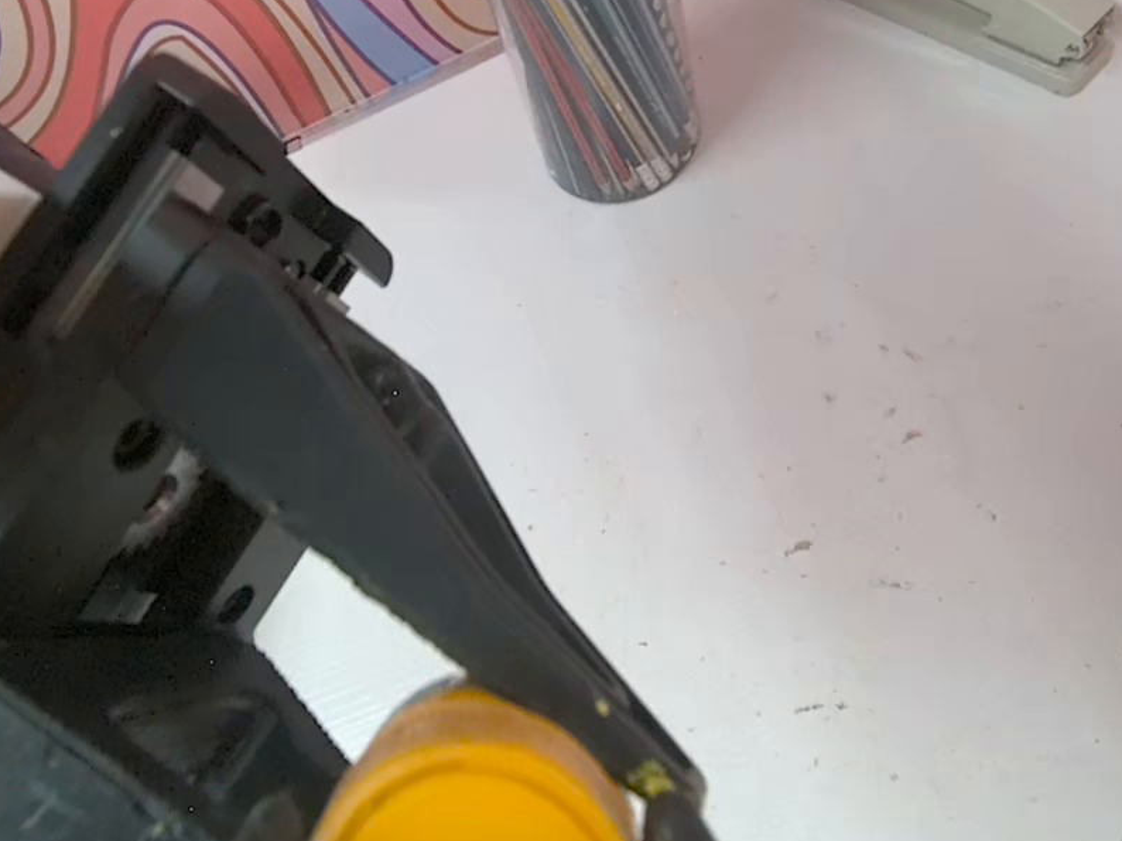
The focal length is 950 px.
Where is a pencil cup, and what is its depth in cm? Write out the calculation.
Pixel: (578, 4)
Edge pixels: (518, 75), (680, 35)
Apparent span = √((680 - 518)² + (75 - 35)²) = 167 px
True span ≈ 7.7 cm
Distance = focal length · true span / apparent span = 950 · 7.7 / 167 = 43.8 cm
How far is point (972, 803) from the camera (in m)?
0.315
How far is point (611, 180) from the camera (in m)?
0.484
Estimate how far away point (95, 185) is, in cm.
12.7
